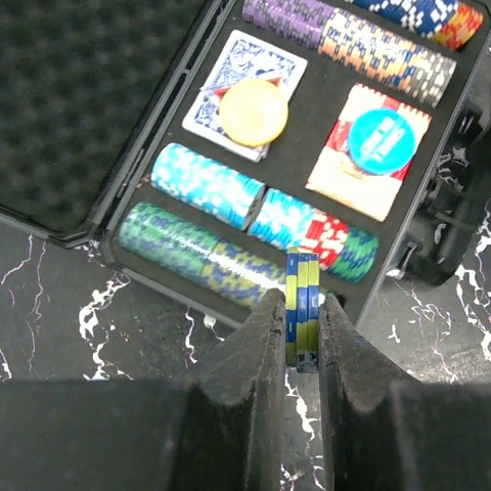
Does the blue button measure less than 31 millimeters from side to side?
no
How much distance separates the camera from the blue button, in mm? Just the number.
320
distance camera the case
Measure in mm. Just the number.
304
